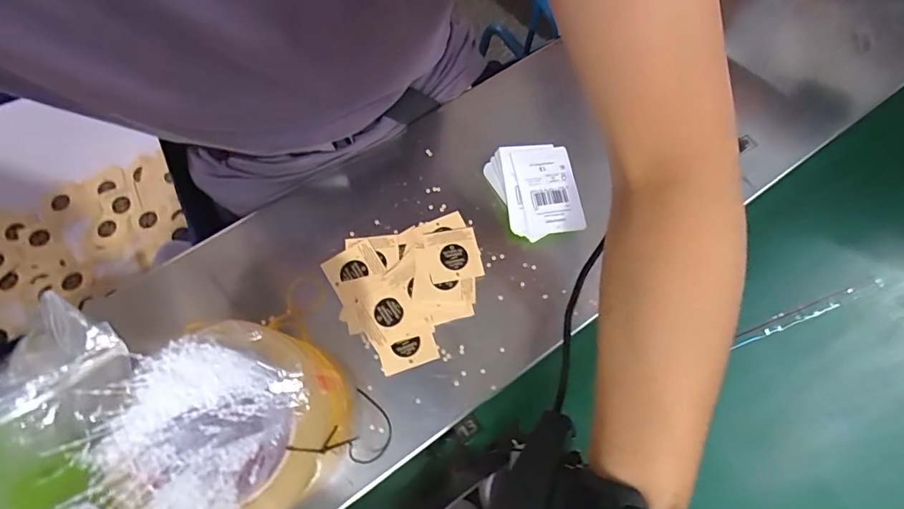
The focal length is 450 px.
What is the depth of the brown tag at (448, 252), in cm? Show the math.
Opposite edges: (420, 260), (480, 251)
Real span: about 5.0 cm
Span in the image = sqrt((480 - 420)^2 + (260 - 251)^2) = 61 px
Depth = focal length * real span / span in the image = 450 * 5.0 / 61 = 36.9 cm
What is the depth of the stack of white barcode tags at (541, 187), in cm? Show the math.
Opposite edges: (509, 146), (534, 242)
Real span: about 8.5 cm
Span in the image = sqrt((534 - 509)^2 + (242 - 146)^2) = 99 px
Depth = focal length * real span / span in the image = 450 * 8.5 / 99 = 38.6 cm
